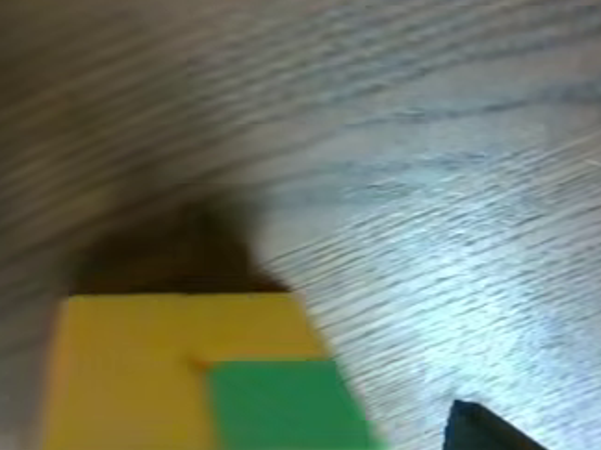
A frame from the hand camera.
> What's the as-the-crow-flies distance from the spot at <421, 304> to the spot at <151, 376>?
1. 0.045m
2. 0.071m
2.
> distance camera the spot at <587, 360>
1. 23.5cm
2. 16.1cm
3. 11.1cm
2.
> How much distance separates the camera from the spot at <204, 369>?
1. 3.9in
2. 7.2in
1.
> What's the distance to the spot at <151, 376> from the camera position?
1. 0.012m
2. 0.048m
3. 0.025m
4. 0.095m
4.
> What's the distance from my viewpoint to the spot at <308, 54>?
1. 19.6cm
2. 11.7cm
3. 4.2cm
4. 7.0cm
2.
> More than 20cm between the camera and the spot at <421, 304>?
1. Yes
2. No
2.
